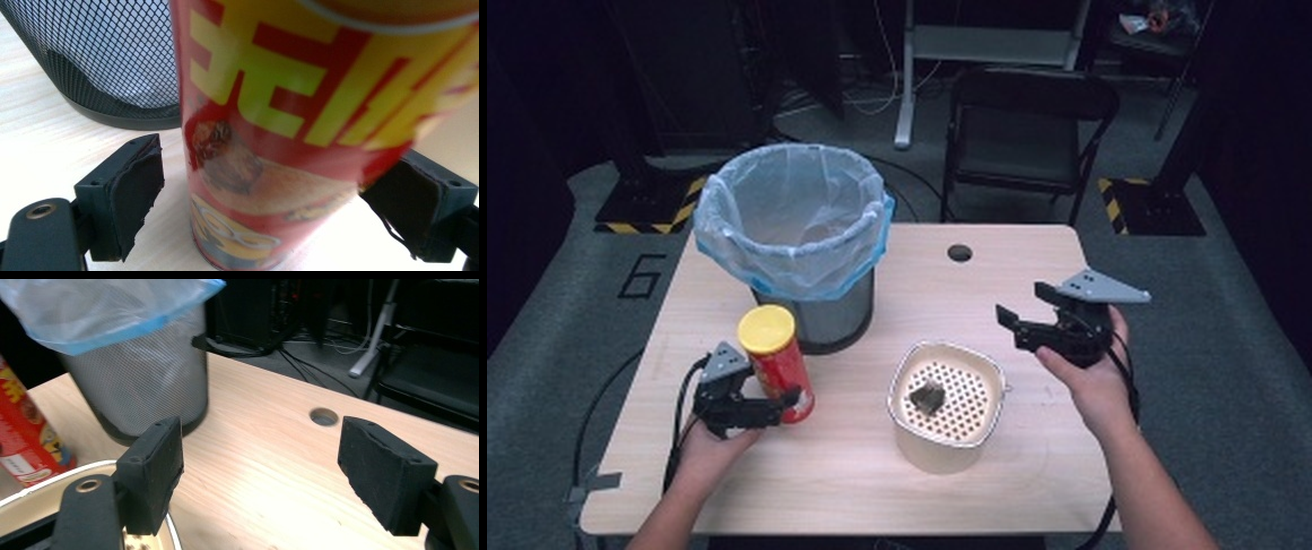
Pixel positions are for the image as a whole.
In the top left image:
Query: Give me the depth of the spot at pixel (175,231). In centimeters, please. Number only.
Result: 15.5
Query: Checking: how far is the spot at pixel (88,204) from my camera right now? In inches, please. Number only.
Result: 2.4
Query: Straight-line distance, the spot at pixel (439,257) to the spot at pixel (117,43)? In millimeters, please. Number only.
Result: 172
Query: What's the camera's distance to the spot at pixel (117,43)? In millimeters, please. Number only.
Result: 144
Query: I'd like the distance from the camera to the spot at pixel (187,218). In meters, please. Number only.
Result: 0.161
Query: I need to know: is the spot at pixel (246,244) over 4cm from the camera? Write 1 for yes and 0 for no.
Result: 1
